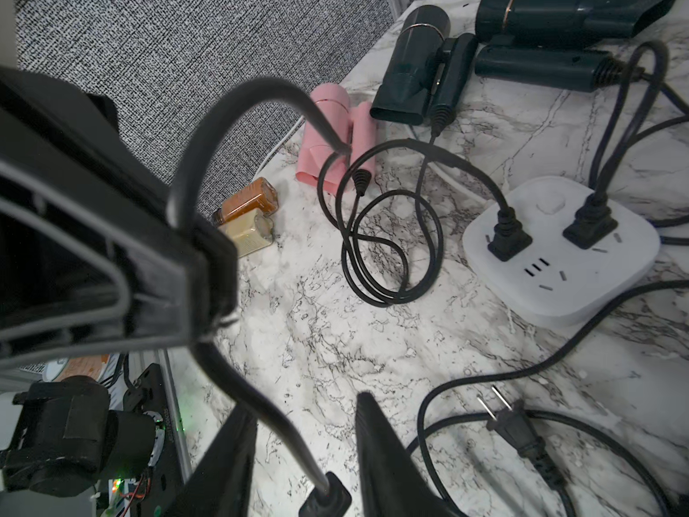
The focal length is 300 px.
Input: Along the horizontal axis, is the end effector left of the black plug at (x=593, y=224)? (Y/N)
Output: Y
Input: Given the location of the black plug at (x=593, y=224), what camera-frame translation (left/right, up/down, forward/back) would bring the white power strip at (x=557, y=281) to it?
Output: 15 millimeters right, 38 millimeters up and 11 millimeters back
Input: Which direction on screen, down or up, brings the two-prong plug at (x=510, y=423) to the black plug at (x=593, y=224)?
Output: up
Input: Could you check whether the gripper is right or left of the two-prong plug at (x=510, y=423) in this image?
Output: left
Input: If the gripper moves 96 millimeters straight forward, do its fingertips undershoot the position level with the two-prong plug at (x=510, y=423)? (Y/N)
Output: N
